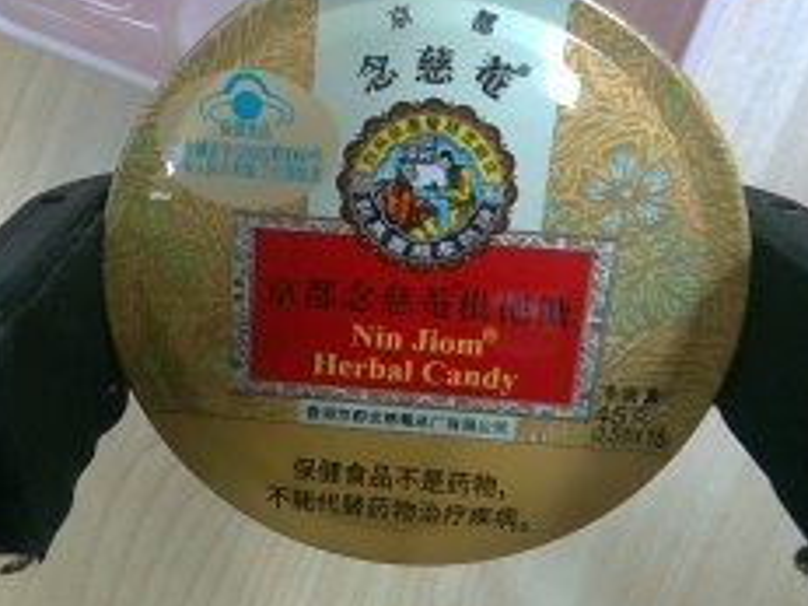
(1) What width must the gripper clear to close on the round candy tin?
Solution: 6.8 centimetres
